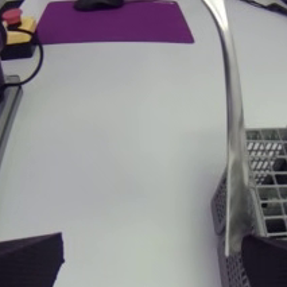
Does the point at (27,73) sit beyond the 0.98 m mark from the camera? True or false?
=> False
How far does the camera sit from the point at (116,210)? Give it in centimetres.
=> Somewhere near 34.6 cm.
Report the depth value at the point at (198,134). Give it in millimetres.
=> Looks like 439 mm.
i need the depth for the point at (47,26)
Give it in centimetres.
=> It's about 64.7 cm away.
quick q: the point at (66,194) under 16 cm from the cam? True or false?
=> False
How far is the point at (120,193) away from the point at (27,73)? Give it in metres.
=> I get 0.308 m.
